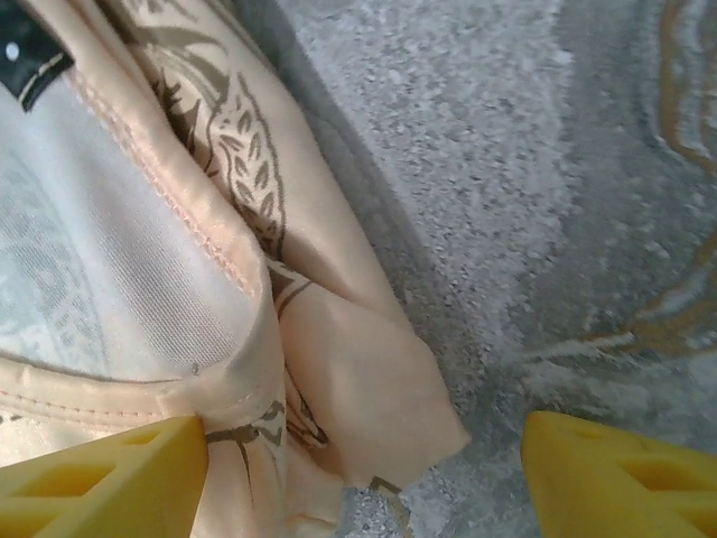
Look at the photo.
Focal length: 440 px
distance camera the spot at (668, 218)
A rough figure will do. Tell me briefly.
Looks like 0.08 m.
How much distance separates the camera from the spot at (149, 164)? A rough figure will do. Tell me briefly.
0.09 m, roughly.
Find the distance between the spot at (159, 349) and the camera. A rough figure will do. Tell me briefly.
The camera is 0.09 m from the spot at (159, 349).
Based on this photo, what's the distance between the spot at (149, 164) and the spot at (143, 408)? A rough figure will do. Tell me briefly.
roughly 0.05 m
